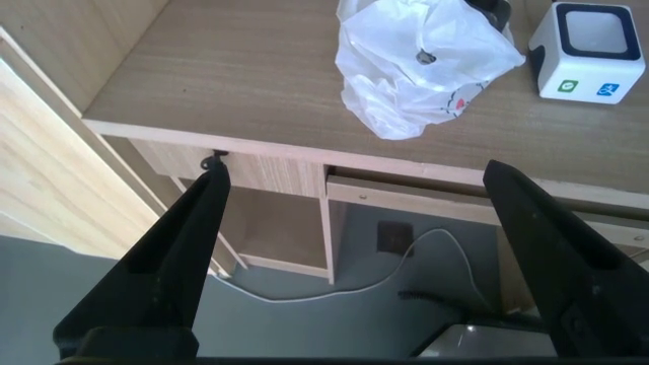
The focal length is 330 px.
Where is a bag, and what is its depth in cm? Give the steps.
Pixel: (424, 52)
Edges: (340, 69), (510, 69)
Size in the image = 510 - 340 = 170 px
Actual size ≈ 18.2 cm
Distance = focal length · actual size / size in the image = 330 · 18.2 / 170 = 35.3 cm
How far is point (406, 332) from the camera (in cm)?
93.5
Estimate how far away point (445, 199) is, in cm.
46.7
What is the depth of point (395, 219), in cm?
111.2
